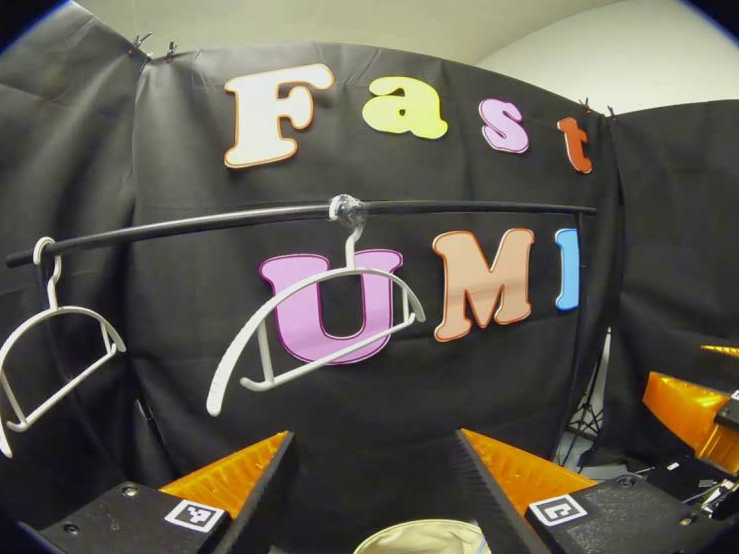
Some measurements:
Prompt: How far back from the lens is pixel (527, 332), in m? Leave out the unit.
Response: 0.781

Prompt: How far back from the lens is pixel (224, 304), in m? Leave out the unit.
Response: 0.617

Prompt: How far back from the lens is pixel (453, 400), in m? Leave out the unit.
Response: 0.744

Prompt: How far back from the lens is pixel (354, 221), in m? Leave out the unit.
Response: 0.338

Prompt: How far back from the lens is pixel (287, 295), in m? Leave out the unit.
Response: 0.257

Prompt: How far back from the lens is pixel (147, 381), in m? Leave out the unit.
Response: 0.525

